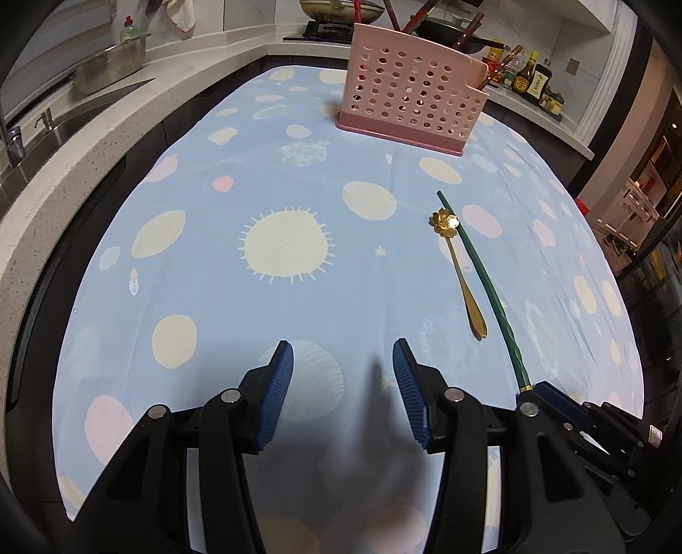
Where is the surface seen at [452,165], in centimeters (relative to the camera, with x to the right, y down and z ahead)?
(14.1, -14.2, 29.3)

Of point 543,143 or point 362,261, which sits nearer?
point 362,261

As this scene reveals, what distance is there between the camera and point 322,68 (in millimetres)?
430

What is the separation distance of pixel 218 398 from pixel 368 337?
100 millimetres

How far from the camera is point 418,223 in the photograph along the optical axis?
0.715 ft

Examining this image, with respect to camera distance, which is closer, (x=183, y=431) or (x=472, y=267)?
(x=183, y=431)

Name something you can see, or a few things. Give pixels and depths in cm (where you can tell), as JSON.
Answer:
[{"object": "pale blue cloth", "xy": [298, 179], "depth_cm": 22.5}, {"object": "metal bowl", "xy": [113, 61]}]

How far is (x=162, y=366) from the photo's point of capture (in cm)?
12.2

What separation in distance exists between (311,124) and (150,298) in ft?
0.89

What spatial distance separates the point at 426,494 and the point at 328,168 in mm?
273

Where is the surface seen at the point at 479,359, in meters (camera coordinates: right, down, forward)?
(0.094, 0.057, 0.156)

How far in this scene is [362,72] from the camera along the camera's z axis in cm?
23.5

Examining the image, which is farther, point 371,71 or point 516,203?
point 516,203

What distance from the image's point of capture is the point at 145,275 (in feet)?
0.49

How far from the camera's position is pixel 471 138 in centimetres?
37.5

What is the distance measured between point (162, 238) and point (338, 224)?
0.465ft

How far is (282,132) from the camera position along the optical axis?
27.0 cm

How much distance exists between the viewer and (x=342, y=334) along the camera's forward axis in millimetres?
154
